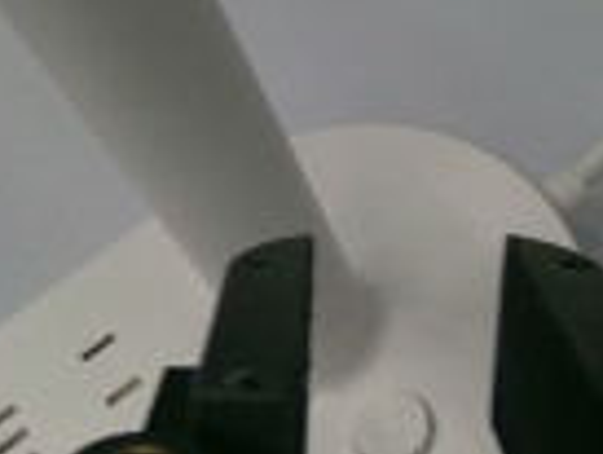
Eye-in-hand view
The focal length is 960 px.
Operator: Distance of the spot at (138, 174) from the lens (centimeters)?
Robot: ~12.6 cm
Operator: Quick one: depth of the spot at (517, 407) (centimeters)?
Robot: ~9.6 cm
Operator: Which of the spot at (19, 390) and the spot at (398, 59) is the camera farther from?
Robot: The spot at (398, 59)
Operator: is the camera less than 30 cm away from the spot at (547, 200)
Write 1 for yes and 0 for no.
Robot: 1
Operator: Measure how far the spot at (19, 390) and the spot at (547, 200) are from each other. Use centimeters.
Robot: ~11.3 cm
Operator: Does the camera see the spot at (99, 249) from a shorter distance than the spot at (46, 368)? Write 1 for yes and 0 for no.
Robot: 0
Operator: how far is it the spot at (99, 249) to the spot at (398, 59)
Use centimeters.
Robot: ~9.4 cm
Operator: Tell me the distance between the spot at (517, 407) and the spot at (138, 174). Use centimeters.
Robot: ~5.8 cm
